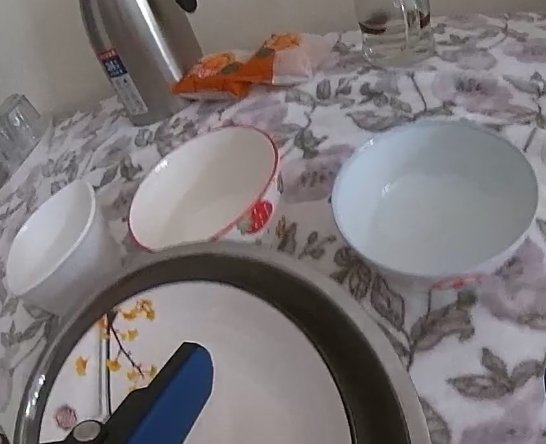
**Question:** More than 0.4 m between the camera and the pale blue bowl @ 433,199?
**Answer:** no

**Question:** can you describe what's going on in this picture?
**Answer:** several bowls sit on a floral cloth, with a round metal-rimmed dish in front of them and a blue and black gripper reaching in from the bottom. behind them are a steel jug, some orange packets and clear glassware. nothing seems to be held right now.

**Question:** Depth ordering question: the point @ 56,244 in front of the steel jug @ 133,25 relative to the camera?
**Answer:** yes

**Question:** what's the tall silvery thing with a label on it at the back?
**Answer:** it looks like a stainless steel jug or flask.

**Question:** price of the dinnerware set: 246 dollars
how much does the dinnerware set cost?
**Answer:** the dinnerware set costs 246 dollars.

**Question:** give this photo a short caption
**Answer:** bowls and kitchenware laid out on a flowery cloth.

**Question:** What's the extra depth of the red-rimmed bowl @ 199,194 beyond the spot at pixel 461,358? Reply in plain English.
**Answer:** Subtracting the depth of the spot at pixel 461,358 from that of the red-rimmed bowl @ 199,194 gives 0.141 m.

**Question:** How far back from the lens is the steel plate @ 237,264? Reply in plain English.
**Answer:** Seen from the camera, the steel plate @ 237,264 lies at a depth of 0.203 m.

